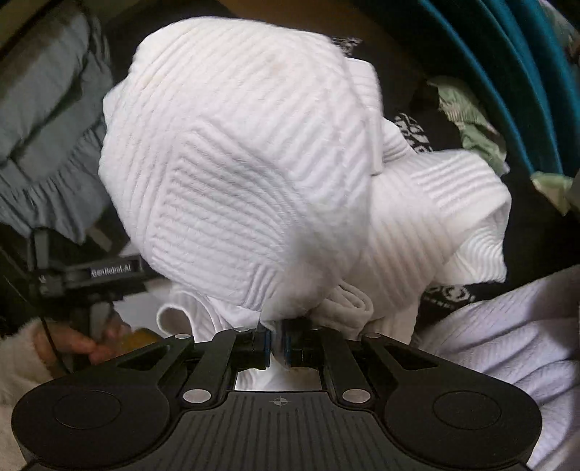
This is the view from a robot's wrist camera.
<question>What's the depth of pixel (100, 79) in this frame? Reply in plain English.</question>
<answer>I'd say 0.925 metres.</answer>
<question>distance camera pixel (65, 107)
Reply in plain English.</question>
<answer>0.935 metres or so.</answer>
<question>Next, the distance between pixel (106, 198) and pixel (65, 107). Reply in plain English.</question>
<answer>Looks like 0.594 metres.</answer>
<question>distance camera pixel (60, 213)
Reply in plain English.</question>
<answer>Depth: 1.046 metres.</answer>
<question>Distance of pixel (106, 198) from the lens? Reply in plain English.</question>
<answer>Approximately 1.078 metres.</answer>
